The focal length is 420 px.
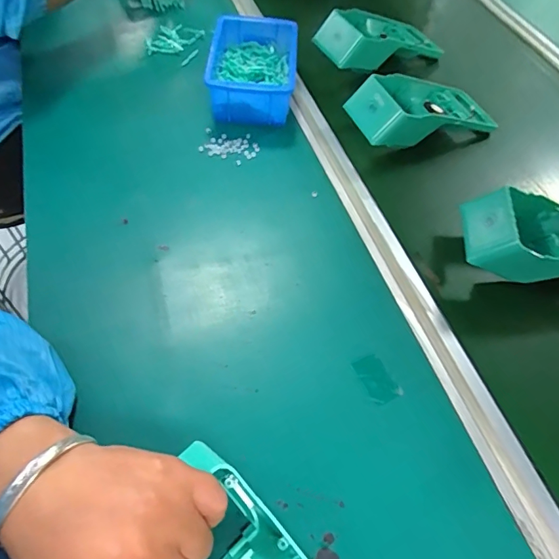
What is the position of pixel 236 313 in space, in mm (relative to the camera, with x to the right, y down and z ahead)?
(-36, 29, 357)

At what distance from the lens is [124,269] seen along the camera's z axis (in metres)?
0.385

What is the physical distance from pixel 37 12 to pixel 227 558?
0.557m

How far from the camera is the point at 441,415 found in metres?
0.325

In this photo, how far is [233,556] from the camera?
0.853 ft

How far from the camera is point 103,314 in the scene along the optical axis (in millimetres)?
360

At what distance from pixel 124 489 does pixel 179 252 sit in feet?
0.723

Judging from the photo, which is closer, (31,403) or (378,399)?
(31,403)

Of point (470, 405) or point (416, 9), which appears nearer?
point (470, 405)

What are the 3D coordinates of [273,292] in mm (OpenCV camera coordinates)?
(-5, 11, 370)

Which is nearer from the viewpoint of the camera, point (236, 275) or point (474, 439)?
point (474, 439)

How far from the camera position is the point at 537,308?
15.56 inches

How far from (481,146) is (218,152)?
671 mm

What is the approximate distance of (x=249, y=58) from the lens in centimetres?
53.3

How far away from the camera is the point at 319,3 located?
0.734 m

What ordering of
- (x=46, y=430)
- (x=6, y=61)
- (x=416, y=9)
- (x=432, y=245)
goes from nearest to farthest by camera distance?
(x=46, y=430) < (x=432, y=245) < (x=6, y=61) < (x=416, y=9)

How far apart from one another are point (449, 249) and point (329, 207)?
128mm

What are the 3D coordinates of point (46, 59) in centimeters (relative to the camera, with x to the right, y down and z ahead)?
(-31.0, -29.3, 56.4)

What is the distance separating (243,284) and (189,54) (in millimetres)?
371

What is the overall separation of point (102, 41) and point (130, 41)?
3.9 cm

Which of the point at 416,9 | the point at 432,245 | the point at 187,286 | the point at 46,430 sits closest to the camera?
the point at 46,430

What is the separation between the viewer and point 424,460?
31.4 cm

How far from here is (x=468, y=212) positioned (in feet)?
1.358
